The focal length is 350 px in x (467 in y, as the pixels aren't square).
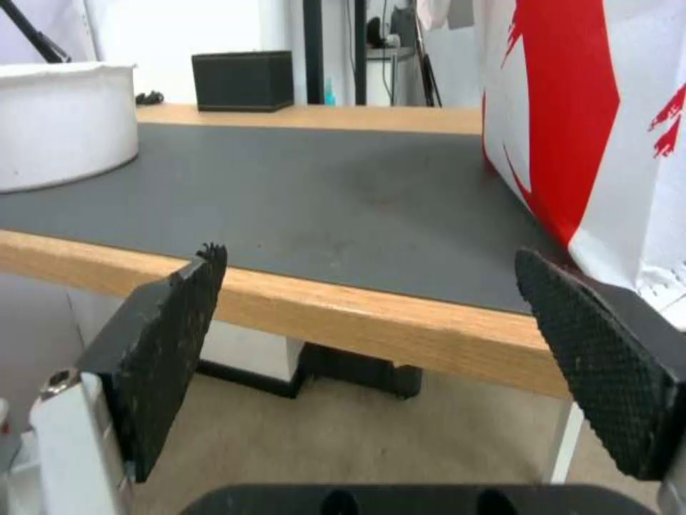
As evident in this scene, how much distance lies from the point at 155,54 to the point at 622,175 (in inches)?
41.76

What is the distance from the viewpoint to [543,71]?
0.242 m

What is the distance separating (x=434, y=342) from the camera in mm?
257

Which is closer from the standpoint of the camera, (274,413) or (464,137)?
(464,137)

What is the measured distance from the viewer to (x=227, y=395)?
4.197 feet

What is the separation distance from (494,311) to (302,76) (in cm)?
96.6

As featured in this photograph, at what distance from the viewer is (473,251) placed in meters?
0.303

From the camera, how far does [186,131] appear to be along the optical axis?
0.669m

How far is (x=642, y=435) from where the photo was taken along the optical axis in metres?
0.074

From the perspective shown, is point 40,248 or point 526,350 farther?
point 40,248

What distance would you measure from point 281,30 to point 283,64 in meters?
0.185

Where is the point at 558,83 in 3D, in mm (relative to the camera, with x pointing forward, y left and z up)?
(232, -144, 88)

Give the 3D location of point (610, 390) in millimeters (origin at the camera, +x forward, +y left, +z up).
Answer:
(83, -64, -24)

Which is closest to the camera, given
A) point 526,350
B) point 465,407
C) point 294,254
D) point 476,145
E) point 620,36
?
point 620,36

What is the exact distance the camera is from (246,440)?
1127mm

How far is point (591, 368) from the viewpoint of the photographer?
0.090 meters

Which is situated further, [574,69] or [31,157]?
[31,157]

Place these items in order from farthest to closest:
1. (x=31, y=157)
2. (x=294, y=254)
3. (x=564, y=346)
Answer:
1. (x=31, y=157)
2. (x=294, y=254)
3. (x=564, y=346)

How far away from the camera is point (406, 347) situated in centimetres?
26.5

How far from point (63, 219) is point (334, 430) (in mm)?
938

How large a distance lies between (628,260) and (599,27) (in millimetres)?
106

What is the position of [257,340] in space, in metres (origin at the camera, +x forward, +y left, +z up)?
(1.244, 0.308, -0.223)

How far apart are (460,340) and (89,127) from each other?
0.463 meters
